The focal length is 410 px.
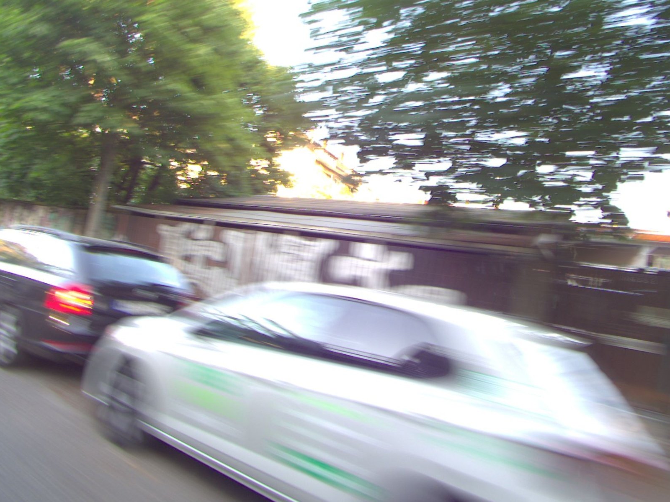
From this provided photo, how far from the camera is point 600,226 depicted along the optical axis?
6.47 meters

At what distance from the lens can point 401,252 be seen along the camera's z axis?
22.9ft

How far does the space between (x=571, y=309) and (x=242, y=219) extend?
656cm

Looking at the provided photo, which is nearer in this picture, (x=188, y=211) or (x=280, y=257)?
(x=280, y=257)

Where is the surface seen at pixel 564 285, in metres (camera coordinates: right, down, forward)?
(3.18, 0.46, 5.60)

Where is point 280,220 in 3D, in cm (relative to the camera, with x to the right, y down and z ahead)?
(-121, -66, 935)

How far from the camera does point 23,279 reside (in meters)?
4.50

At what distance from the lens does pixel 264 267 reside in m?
8.63

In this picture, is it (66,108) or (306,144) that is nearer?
(306,144)

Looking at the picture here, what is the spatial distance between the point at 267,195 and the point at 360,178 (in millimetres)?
12327

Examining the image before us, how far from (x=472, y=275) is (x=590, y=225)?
8.37ft

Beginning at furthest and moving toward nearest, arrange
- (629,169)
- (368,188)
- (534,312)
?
(368,188)
(534,312)
(629,169)

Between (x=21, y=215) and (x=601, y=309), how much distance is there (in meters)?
19.2

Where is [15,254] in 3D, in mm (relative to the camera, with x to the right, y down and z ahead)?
(-3701, 40, 4949)

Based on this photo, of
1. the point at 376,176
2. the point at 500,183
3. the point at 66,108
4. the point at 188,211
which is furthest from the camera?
the point at 188,211

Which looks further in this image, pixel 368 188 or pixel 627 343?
pixel 368 188

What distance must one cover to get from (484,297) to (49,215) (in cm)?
1555

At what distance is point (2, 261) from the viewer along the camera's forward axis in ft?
16.9

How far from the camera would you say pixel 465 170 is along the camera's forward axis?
5.07 meters

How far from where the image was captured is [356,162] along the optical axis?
402cm

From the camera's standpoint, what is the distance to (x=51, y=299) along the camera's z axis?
4094 millimetres

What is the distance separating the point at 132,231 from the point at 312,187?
39.6 metres

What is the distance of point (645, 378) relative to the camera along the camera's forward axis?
4.93m
